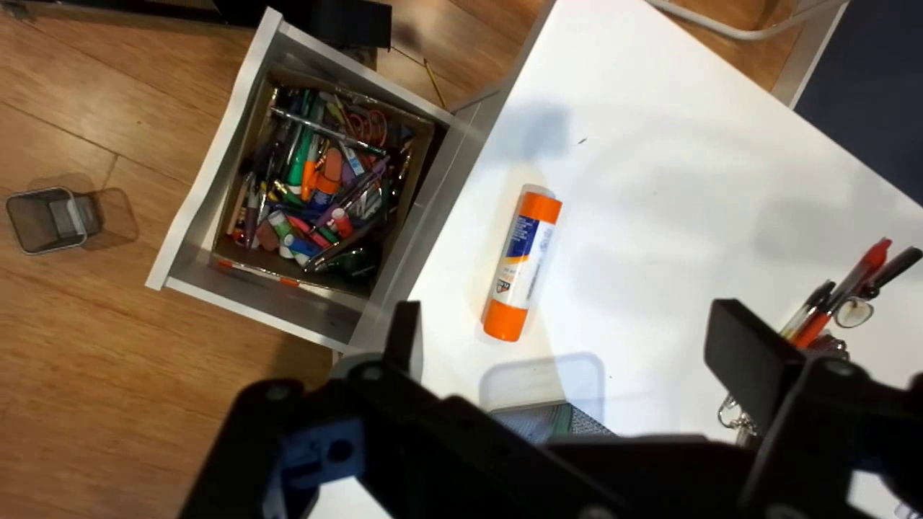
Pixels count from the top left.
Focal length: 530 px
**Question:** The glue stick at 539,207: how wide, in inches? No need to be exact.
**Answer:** 1 inch.

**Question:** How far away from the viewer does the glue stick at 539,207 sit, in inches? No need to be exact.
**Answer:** 14 inches.

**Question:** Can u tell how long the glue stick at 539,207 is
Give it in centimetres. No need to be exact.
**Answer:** 11 centimetres.

